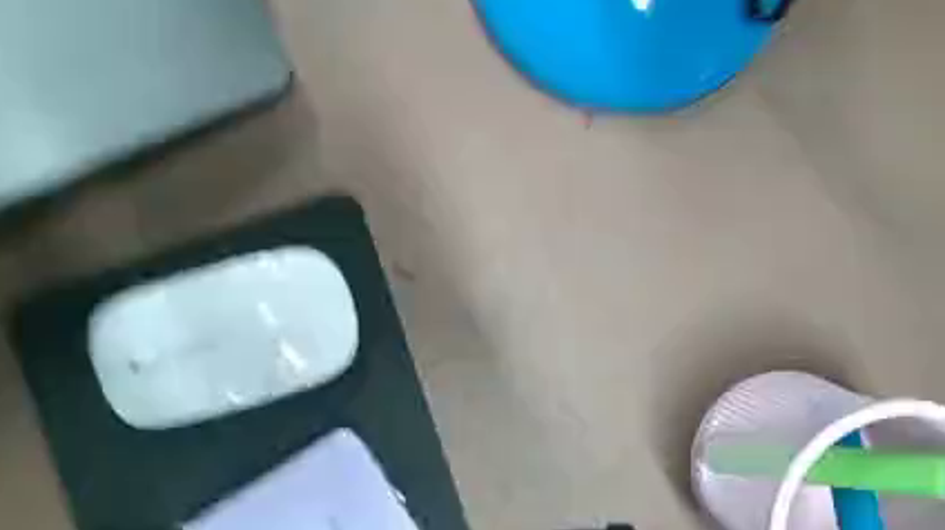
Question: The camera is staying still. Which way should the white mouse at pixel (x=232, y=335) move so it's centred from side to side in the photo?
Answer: Right

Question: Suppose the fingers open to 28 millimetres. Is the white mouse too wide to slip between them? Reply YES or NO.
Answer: YES

